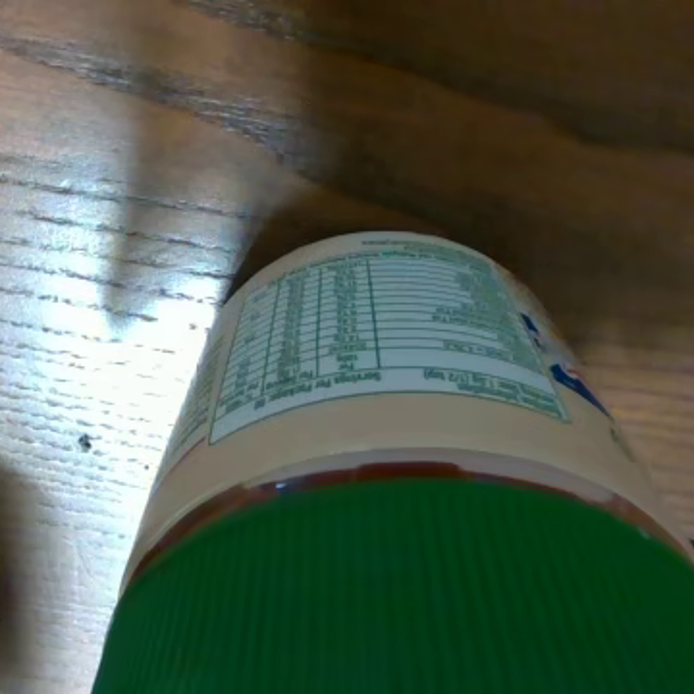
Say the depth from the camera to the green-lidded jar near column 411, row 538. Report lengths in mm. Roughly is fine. About 56 mm
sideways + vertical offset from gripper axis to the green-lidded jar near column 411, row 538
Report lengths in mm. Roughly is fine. Right: 13 mm, then up: 32 mm
